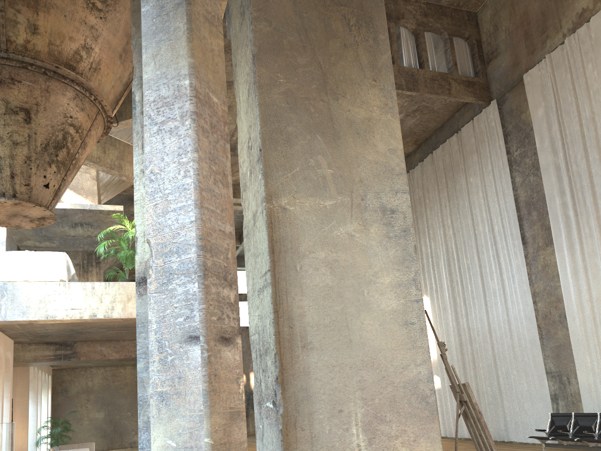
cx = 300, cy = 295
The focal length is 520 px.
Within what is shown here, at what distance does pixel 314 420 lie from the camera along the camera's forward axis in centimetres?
313

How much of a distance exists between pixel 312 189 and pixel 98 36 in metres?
3.49

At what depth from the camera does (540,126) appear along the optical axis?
1190 centimetres

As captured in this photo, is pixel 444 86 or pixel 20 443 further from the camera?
pixel 20 443

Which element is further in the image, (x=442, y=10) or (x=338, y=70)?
(x=442, y=10)

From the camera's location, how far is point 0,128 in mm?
4969

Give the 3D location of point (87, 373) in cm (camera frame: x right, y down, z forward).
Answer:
(-1001, 368, 2421)

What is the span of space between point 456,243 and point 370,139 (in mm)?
11922

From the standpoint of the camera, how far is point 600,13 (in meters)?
10.4

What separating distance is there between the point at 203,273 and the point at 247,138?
1759 millimetres

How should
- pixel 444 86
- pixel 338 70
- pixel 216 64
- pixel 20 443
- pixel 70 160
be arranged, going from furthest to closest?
pixel 20 443
pixel 444 86
pixel 70 160
pixel 338 70
pixel 216 64

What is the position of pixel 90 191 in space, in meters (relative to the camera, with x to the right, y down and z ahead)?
(-4.95, -2.45, 12.12)

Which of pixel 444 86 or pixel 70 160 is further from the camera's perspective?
pixel 444 86

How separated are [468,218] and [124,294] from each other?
9465 mm

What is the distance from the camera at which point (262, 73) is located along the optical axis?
3.54m

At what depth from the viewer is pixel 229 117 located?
1434 cm

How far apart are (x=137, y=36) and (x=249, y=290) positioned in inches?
107

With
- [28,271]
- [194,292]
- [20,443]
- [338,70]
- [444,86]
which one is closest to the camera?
[194,292]

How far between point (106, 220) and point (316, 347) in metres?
10.7

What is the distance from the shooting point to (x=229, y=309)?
247 centimetres

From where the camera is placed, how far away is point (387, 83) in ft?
12.7

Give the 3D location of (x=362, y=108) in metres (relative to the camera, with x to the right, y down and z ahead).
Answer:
(0.45, -1.35, 3.75)

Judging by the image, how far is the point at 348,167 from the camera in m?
3.60
